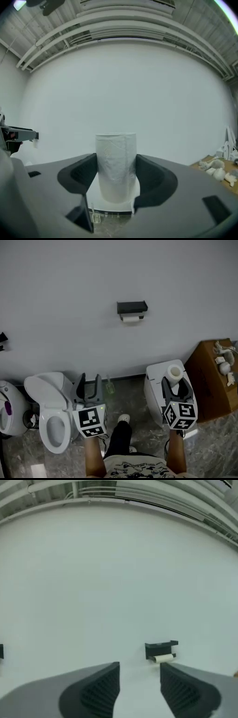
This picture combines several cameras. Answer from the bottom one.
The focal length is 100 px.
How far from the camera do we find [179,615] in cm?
59.1

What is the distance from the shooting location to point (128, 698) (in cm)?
41.7

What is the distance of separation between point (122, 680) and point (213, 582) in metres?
1.124

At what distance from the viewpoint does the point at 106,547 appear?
745 millimetres

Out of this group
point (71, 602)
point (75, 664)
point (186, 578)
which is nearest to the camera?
point (75, 664)

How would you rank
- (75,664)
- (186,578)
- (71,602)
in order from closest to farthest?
(75,664) → (71,602) → (186,578)

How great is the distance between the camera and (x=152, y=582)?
0.656m

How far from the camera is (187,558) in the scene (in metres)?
0.777

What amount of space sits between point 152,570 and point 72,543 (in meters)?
0.627

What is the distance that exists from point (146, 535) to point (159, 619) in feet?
2.438

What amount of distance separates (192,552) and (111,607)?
3.080ft

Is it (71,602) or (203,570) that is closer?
(71,602)

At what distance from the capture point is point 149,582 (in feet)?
2.147

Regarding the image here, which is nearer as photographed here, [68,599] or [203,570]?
[68,599]

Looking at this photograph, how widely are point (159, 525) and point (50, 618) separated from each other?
123.5 cm

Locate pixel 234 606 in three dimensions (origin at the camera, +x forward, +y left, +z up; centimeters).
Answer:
(66.1, -120.2, -4.2)

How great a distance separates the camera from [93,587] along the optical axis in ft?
2.056

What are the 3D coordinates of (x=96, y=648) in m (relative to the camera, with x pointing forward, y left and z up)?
(0.515, 0.129, -0.256)

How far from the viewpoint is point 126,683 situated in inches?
17.76

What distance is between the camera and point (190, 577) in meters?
0.702

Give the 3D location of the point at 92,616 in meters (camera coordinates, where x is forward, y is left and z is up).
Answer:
(0.571, 0.146, -0.093)

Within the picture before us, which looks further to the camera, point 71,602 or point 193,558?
point 193,558

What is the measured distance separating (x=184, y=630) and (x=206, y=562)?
2.607 feet
